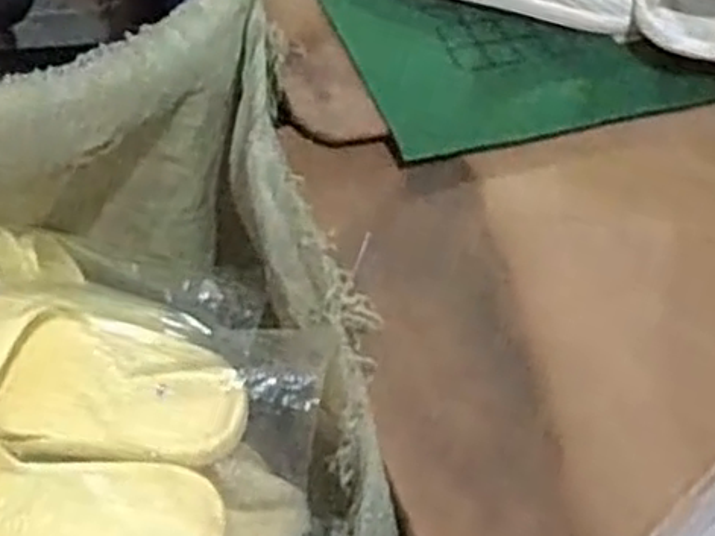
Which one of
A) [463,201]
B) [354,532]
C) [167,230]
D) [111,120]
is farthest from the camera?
[167,230]

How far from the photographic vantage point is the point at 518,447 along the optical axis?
605 mm

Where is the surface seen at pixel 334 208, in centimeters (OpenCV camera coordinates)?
(-1.7, -4.3, 71.3)

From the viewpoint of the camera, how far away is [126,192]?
0.79 metres

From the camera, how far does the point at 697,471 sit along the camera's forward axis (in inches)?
22.94

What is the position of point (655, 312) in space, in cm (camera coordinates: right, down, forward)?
(20.6, 3.0, 67.1)

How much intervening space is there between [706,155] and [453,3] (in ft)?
0.82

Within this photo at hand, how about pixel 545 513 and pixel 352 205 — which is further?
pixel 352 205

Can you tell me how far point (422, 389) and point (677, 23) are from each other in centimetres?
39.8

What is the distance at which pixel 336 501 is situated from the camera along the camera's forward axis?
0.60m

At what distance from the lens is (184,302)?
2.296ft

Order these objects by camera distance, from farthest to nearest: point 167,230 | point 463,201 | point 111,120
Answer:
point 167,230
point 463,201
point 111,120

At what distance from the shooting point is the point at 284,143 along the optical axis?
2.404ft

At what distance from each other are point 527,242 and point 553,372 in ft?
0.36

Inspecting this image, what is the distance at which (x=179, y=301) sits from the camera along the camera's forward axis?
2.299 ft

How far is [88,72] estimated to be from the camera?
2.103 ft

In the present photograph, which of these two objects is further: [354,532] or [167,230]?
[167,230]

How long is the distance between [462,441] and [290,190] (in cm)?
21.8

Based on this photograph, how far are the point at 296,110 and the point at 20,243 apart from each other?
23.6cm

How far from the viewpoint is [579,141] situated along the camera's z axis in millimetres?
756

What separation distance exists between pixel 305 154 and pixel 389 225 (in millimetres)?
87

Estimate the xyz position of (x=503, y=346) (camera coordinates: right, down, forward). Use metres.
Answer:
(0.098, 0.053, 0.650)

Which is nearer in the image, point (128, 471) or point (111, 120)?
point (128, 471)
